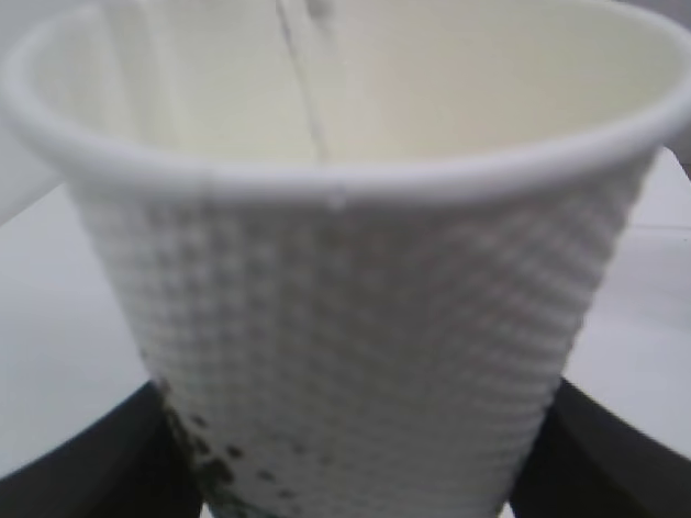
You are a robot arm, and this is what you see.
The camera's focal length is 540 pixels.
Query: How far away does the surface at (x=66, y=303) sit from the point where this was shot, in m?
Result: Depth: 0.376 meters.
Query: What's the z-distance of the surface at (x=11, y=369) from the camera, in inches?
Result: Estimated at 12.9 inches.
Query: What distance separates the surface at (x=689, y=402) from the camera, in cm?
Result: That's 27.9 centimeters.
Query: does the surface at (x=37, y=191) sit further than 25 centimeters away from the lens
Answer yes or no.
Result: yes
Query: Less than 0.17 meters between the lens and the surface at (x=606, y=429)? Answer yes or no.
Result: yes
